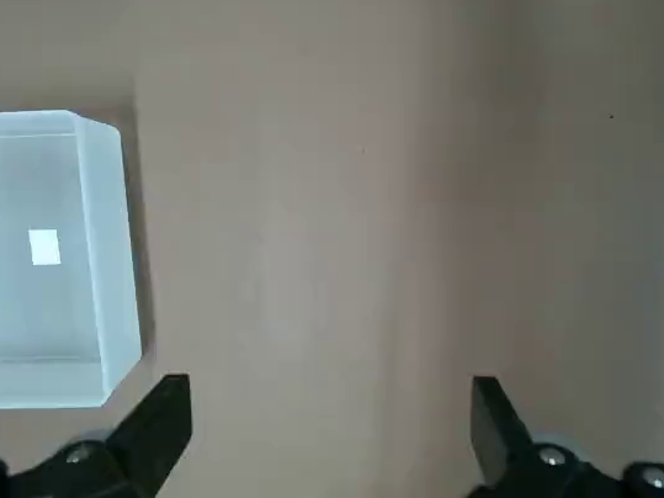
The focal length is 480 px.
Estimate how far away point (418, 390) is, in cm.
62.6
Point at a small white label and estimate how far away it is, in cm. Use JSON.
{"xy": [43, 240], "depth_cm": 61.2}
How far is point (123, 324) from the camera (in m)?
0.583
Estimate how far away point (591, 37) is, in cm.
56.2
